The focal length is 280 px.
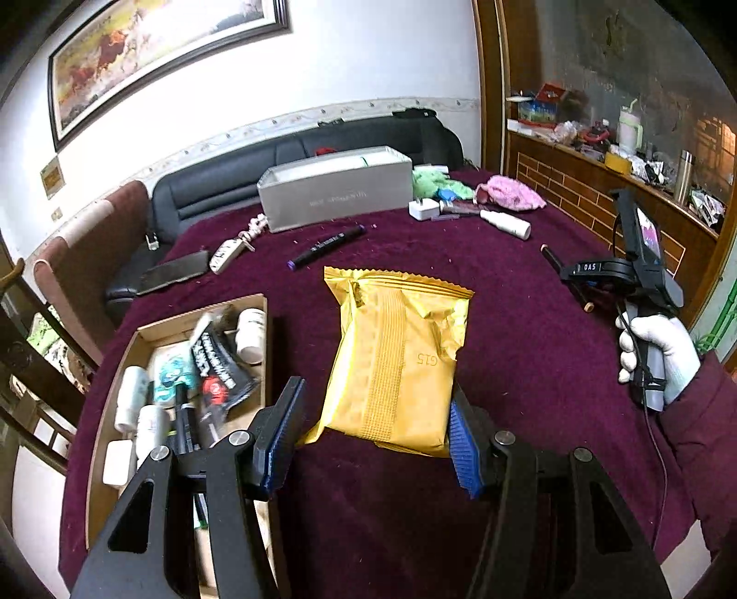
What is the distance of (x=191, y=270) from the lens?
434 millimetres

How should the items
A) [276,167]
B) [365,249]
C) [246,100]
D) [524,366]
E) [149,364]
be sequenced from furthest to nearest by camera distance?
1. [246,100]
2. [276,167]
3. [365,249]
4. [149,364]
5. [524,366]

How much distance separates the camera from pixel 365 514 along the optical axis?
0.166 metres

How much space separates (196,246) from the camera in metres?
0.526

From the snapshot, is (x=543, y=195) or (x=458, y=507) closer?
(x=458, y=507)

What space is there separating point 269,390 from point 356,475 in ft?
0.351

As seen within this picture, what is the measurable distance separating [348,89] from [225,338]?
166.7 cm

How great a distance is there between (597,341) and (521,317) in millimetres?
104

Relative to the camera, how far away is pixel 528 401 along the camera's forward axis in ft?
0.711

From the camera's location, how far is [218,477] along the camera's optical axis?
0.056 metres

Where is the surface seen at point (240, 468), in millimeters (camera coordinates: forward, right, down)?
(63, -35, 43)

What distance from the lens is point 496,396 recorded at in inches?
8.95

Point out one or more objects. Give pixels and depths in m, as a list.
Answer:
- crinkled golden-yellow foil packet (396, 358): 0.096 m
- open shallow brown cardboard box (138, 331): 0.284 m

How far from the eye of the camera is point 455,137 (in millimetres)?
1396

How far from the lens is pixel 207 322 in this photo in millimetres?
263

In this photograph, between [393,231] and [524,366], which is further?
[393,231]

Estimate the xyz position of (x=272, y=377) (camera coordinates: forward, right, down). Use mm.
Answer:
(268, -97, 66)

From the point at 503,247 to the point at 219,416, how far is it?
441 mm
